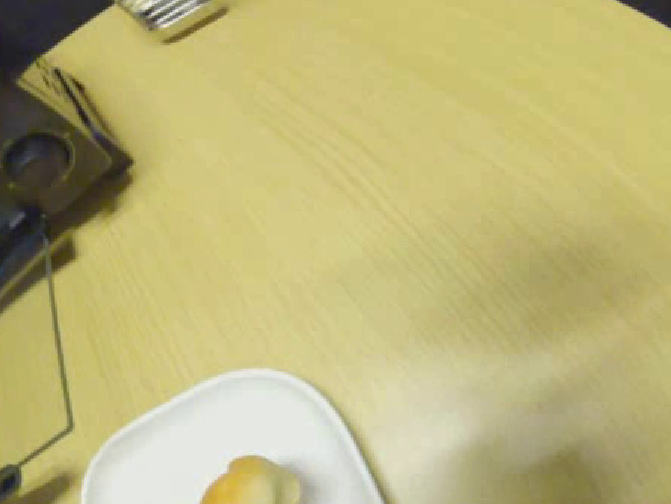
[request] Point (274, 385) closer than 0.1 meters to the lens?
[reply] no
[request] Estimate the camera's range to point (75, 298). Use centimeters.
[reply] 25.0 centimeters
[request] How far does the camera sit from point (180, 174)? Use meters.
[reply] 0.273 meters
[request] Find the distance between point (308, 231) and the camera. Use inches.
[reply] 8.8 inches
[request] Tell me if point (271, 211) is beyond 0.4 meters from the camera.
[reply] no
